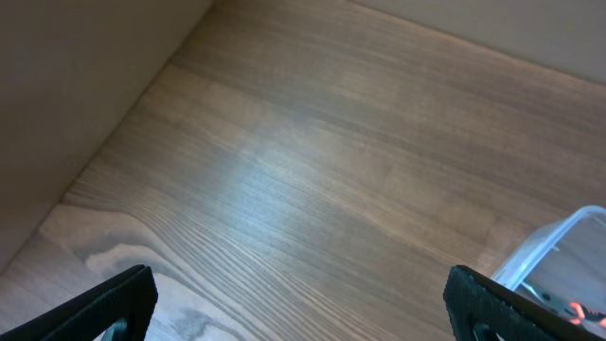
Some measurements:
1. Estimate depth: the spot at pixel (76, 157).
50.8 cm
2. Relative to the camera, is the spot at pixel (496, 223) nearer than the spot at pixel (213, 164)? (Y/N)
Y
3. distance from camera to the spot at pixel (199, 51)?
59.8 cm
4. Give me the range from the camera to the spot at pixel (183, 208).
49.3 cm
